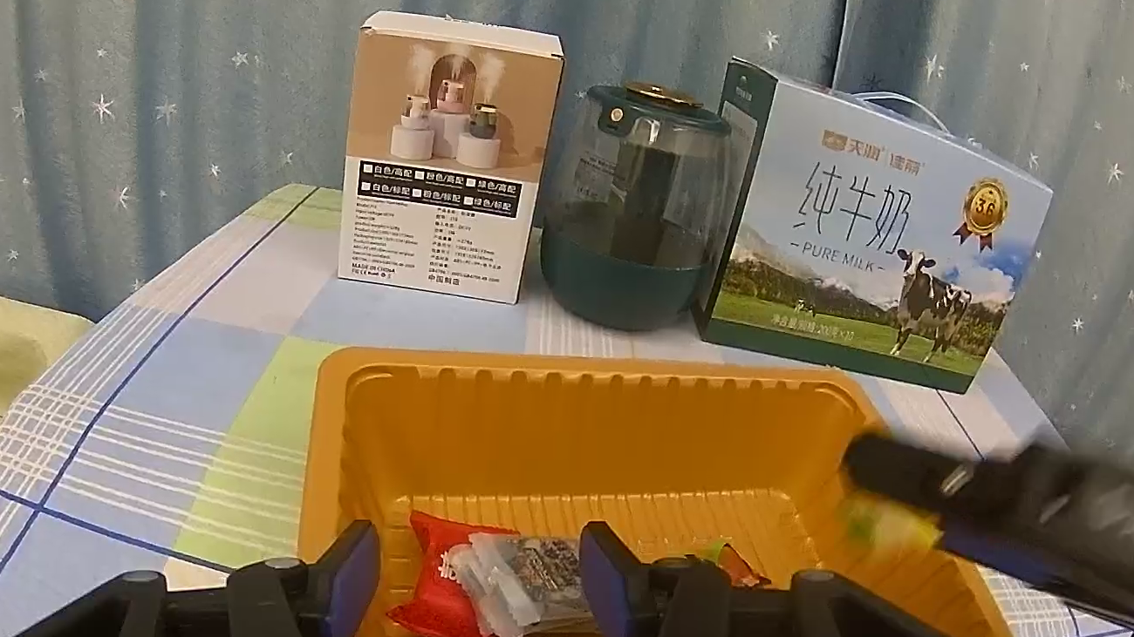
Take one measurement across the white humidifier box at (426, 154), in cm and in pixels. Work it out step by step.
Actual size ≈ 13.2 cm
Opposite edges: (346, 142), (540, 171)
Size in pixels = √((540 − 346)² + (171 − 142)²) = 196 px
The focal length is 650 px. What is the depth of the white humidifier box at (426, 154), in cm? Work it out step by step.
Distance = focal length × actual size ÷ size in pixels = 650 × 13.2 ÷ 196 = 43.8 cm
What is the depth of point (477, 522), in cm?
29.4
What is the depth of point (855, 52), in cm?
47.6
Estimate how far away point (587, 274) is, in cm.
44.3
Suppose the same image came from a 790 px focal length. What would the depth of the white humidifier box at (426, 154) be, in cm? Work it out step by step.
Distance = focal length × actual size ÷ size in pixels = 790 × 13.2 ÷ 196 = 53.2 cm
